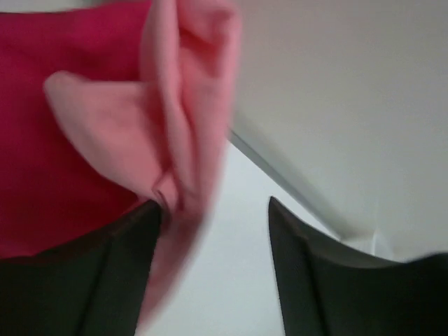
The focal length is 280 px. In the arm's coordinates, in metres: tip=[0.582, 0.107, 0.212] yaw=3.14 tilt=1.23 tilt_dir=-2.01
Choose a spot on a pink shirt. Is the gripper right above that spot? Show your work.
Pink shirt: pixel (182, 105)
Spot straight below the gripper: (103, 203)
Error right in the image ~ -0.020 m, ignoring height (the point only appears right of the landing spot because of the viewpoint)
Error up in the image ~ 0.049 m
Image right, in the arm's axes = (cos(yaw), sin(yaw)) = (cos(3.14), sin(3.14)) = (-1.000, 0.002)
Image up, in the arm's axes = (-sin(yaw), cos(yaw)) = (-0.002, -1.000)
Move = error right * image right + error up * image up = -0.020 * (-1.000, 0.002) + 0.049 * (-0.002, -1.000) = (0.020, -0.049) m
Goal = tip + move = (0.582, 0.107) + (0.020, -0.049) = (0.602, 0.058) m
Distance to move = sqrt(0.020**2 + (-0.049)**2) = 0.053 m
Lined up (within 0.02 m)? 0.053 >= 0.02, so no
